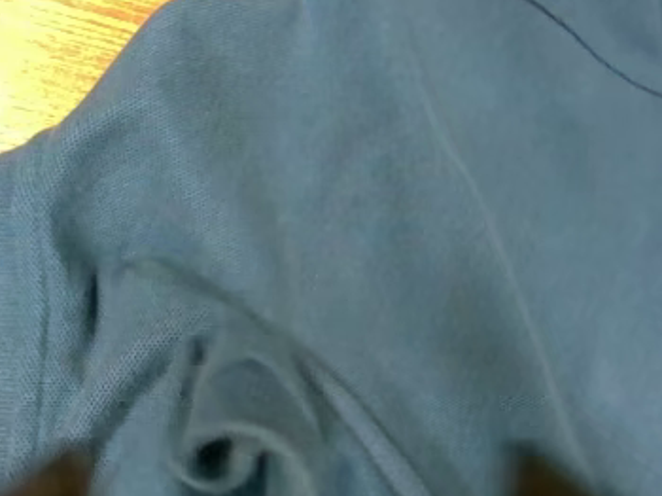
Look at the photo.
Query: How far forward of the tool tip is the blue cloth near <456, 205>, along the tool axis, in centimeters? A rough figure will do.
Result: It's 13 cm.
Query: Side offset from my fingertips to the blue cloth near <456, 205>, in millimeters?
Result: That's 54 mm to the right.
